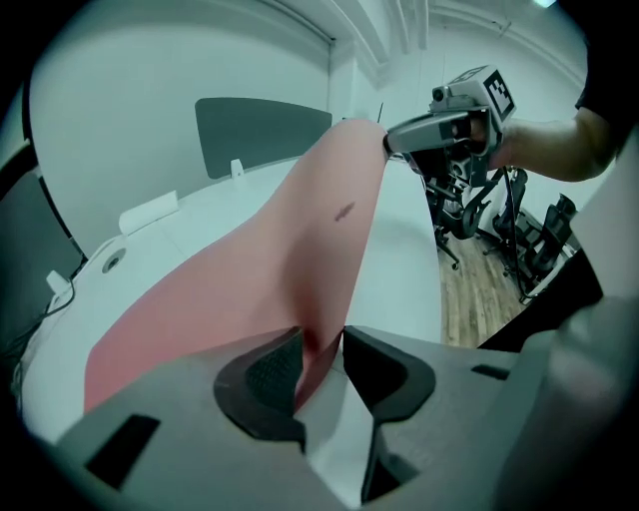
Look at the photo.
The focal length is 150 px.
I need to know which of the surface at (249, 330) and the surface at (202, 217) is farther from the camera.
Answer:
The surface at (202, 217).
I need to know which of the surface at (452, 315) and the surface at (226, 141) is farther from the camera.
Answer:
The surface at (452, 315).
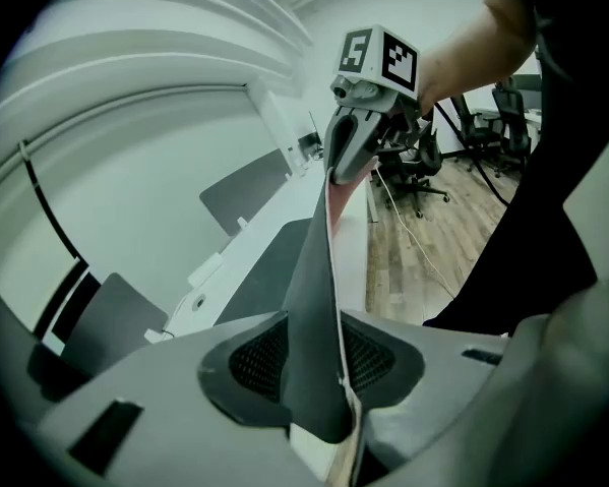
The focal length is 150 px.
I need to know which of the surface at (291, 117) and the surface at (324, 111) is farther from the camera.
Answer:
The surface at (324, 111).
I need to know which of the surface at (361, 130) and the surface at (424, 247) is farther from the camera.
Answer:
The surface at (424, 247).
